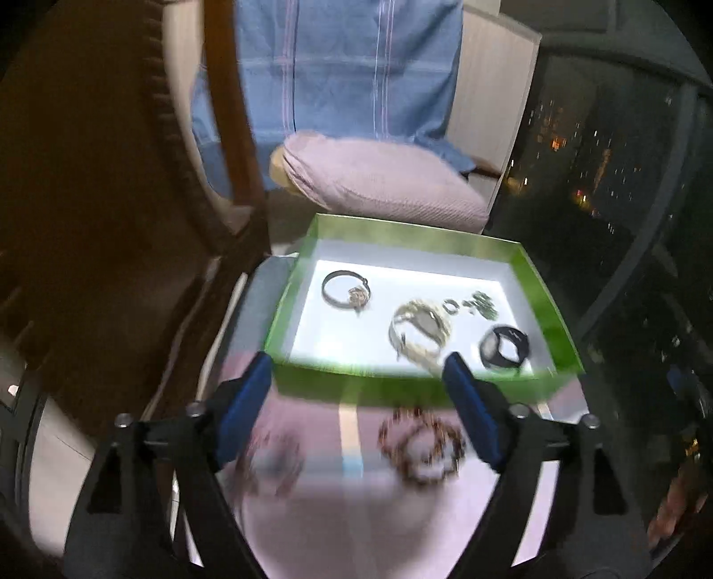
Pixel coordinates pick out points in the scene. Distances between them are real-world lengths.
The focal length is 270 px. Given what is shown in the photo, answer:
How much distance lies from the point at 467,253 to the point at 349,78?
803mm

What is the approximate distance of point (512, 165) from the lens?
101.8 centimetres

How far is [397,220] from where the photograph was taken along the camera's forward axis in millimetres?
391

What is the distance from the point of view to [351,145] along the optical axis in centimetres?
55.8

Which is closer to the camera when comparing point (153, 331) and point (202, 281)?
point (153, 331)

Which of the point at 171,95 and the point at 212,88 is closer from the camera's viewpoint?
the point at 171,95

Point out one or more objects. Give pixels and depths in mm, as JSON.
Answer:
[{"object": "green box", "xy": [401, 392], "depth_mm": 195}]

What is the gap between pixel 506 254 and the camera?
33.1 cm

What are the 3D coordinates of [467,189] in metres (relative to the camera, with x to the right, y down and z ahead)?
(0.209, -0.177, 0.465)

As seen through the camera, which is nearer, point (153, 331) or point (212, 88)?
point (153, 331)

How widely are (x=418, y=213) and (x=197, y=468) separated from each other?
1.298ft

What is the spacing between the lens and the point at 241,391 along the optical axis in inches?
3.30

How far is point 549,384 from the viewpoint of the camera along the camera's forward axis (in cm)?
18.9

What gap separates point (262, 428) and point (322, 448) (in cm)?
5.3

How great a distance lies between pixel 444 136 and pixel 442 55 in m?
0.338

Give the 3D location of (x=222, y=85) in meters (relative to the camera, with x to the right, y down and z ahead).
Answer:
(-0.126, -0.185, 0.184)

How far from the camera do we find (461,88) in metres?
0.800

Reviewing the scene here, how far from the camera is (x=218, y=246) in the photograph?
0.203m
